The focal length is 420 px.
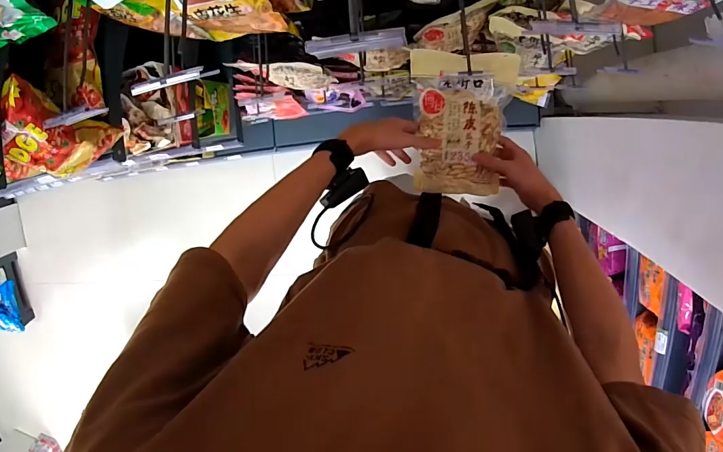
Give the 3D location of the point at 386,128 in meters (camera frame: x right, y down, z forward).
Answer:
(0.035, -0.141, 0.597)

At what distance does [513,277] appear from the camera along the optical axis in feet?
1.637

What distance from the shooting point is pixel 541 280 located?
52.3 cm

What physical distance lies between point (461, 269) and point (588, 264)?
181mm

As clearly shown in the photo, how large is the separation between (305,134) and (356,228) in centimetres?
89.4

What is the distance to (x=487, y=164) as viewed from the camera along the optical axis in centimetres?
65.8

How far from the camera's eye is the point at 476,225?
0.547m

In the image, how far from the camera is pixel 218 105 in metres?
1.013

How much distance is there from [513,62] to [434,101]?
0.469 feet

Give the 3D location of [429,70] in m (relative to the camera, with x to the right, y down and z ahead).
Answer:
(0.105, -0.252, 0.641)

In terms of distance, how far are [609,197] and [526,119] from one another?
1.667ft

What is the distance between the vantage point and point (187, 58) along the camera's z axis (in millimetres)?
875

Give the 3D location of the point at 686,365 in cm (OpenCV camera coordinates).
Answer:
(82.6, 36.9, 80.1)

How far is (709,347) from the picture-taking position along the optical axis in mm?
633

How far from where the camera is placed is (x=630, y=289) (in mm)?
1035

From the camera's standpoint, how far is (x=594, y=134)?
0.839m
